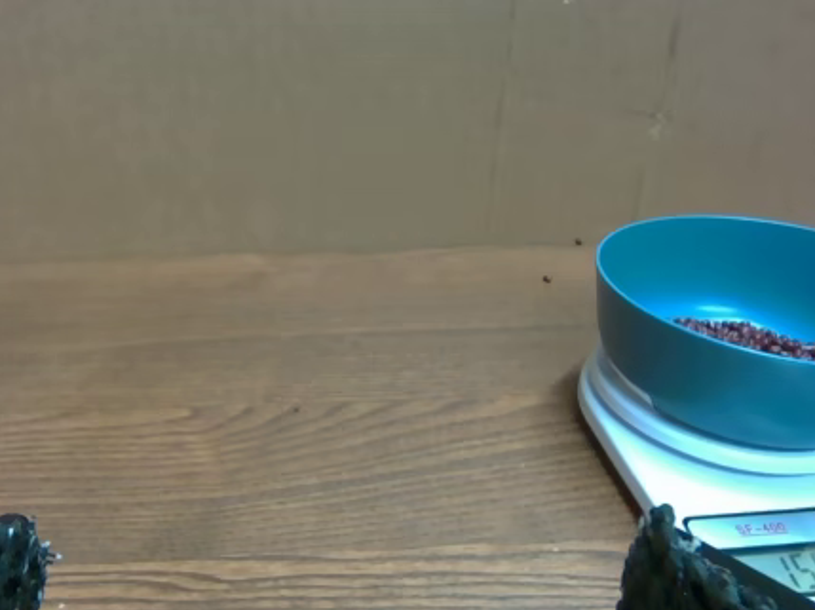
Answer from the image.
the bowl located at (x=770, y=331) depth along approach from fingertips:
27 cm
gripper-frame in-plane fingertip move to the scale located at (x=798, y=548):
20 cm right, then 13 cm down
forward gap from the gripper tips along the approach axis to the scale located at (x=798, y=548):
13 cm
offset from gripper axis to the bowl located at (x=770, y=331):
26 cm right, then 9 cm down
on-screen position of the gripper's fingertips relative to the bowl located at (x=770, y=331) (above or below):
below
